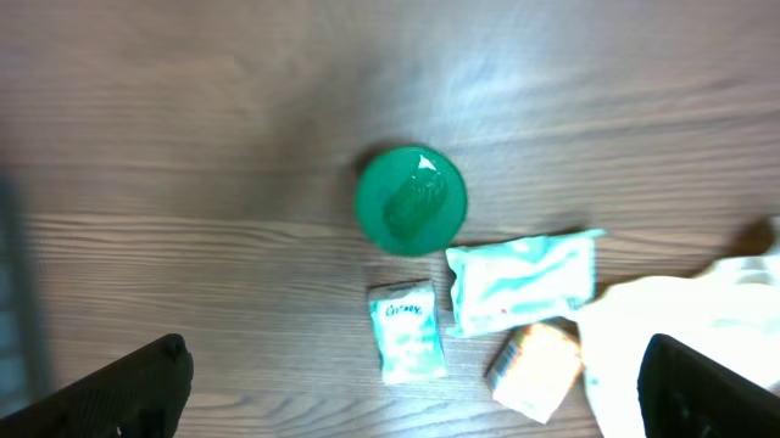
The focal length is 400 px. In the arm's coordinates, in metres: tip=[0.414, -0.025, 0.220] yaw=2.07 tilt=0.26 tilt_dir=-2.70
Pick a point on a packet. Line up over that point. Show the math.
Packet: at (402, 303)
Going straight down, the gripper lands at: (385, 232)
Offset right in the picture ≈ 0.013 m
Offset up in the picture ≈ -0.068 m
Picture right, in the arm's axes = (cos(yaw), sin(yaw)) = (cos(2.07), sin(2.07)) = (-0.479, 0.878)
Picture up, in the arm's axes = (-sin(yaw), cos(yaw)) = (-0.878, -0.479)
Move = offset right × picture right + offset up × picture up = 0.013 × (-0.479, 0.878) + (-0.068) × (-0.878, -0.479) = (0.053, 0.044) m
Goal = tip + move = (0.414, -0.025) + (0.053, 0.044) = (0.467, 0.019) m
Distance to move = √(0.053² + 0.044²) = 0.069 m
Lined up to begin with (within 0.02 m)? 0.069 ≥ 0.02, so no
